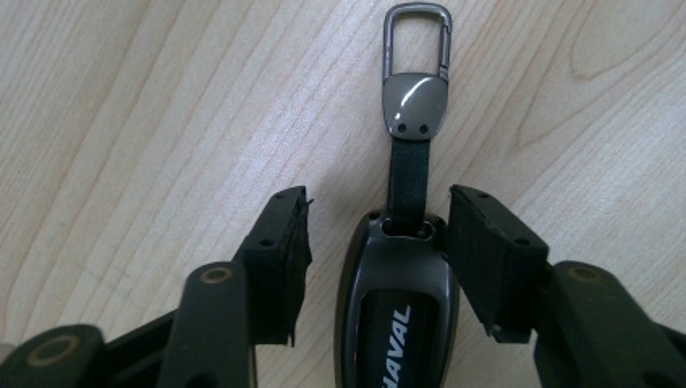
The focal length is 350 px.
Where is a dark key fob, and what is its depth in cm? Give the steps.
Position in the image: (397, 311)
Edges: (339, 298), (457, 305)
Size in the image = sqrt((457 - 339)^2 + (305 - 298)^2) = 118 px
Actual size ≈ 3.8 cm
Distance = focal length * actual size / size in the image = 350 * 3.8 / 118 = 11.3 cm
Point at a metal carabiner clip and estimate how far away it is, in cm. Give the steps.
Position in the image: (414, 91)
Edges: (384, 70), (447, 72)
Size in the image = sqrt((447 - 384)^2 + (72 - 70)^2) = 63 px
Actual size ≈ 2.0 cm
Distance = focal length * actual size / size in the image = 350 * 2.0 / 63 = 11.1 cm
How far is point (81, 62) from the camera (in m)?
0.12
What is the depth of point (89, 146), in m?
0.13
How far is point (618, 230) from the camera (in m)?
0.12
